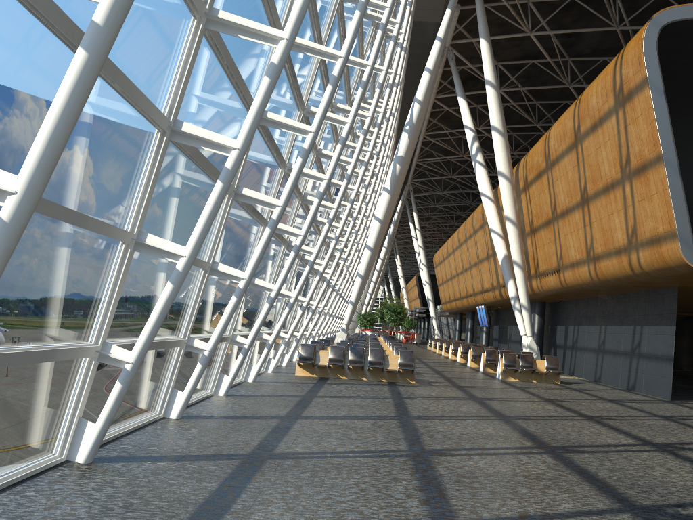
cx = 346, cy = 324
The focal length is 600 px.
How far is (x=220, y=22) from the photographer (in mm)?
5677

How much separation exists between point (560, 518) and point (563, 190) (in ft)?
49.9

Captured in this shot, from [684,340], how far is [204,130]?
1444 inches

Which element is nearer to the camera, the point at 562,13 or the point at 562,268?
the point at 562,268

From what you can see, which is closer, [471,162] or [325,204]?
[325,204]

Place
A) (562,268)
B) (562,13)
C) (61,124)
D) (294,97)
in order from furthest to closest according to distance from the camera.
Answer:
(562,13)
(562,268)
(294,97)
(61,124)

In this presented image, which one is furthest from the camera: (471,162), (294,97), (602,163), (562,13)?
(471,162)

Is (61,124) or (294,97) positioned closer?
(61,124)

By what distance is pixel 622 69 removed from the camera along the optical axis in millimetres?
13209

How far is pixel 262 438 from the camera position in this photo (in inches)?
291

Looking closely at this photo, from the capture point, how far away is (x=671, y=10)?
40.3 feet

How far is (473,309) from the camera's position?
41.8 meters

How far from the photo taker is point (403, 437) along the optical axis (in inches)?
317

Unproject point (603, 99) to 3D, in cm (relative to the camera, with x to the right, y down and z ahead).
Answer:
(619, -542, 1439)

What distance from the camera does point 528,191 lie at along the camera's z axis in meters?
21.5

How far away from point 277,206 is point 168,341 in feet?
7.79

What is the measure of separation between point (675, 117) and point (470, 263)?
57.9 feet

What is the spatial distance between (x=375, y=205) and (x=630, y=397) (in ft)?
48.7

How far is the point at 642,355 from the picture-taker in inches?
694

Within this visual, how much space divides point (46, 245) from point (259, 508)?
2.56 meters

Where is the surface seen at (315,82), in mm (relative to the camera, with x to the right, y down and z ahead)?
(-609, -4691, 11545)

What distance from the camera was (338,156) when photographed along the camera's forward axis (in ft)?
36.1

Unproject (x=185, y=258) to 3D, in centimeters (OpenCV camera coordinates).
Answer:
(-152, -63, 562)
